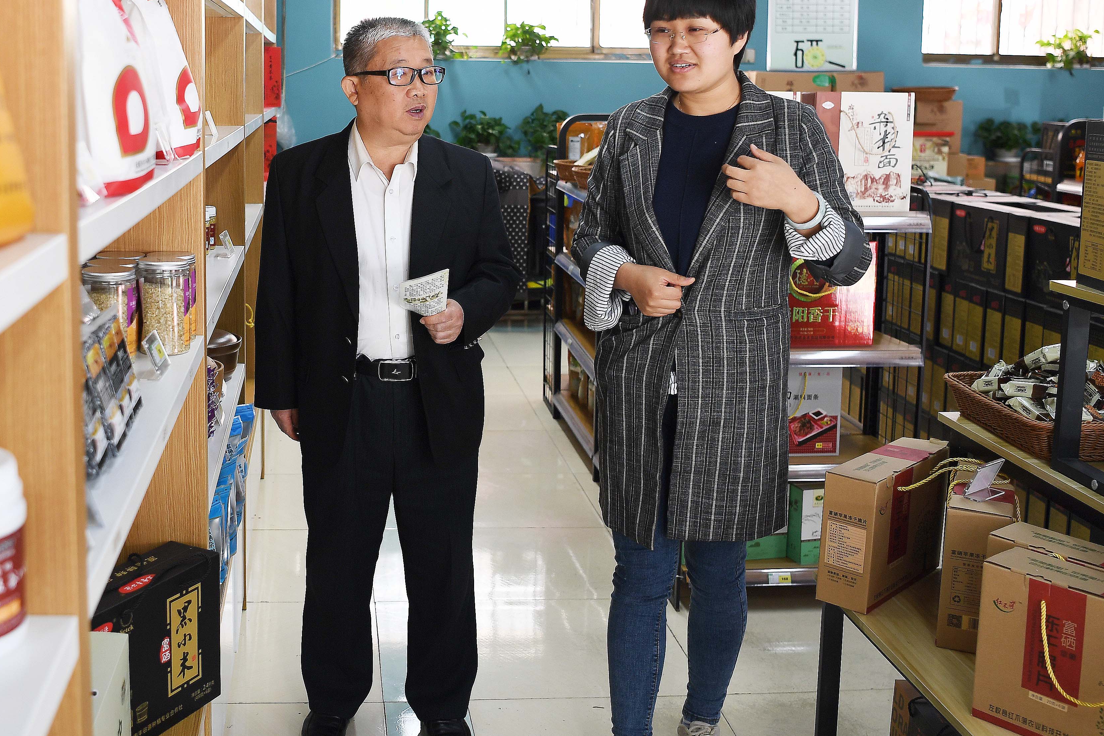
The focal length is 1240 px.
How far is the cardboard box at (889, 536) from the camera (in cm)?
256.8
